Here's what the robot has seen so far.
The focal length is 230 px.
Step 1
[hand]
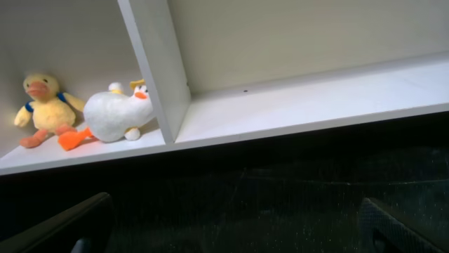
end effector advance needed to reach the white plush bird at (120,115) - 22.6 centimeters.
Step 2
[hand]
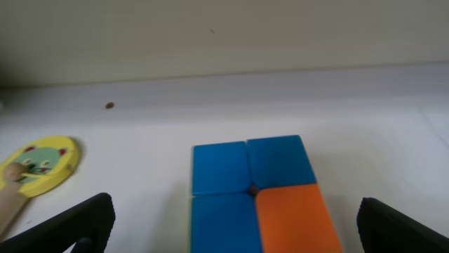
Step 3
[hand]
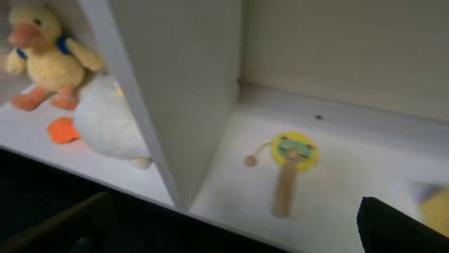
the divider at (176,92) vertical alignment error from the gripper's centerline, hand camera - Up: 3.1 centimeters.
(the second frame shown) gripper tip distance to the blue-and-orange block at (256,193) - 1.6 centimeters.
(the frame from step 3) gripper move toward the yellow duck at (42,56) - Left: 23.9 centimeters, up: 1.9 centimeters, forward: 23.1 centimeters.
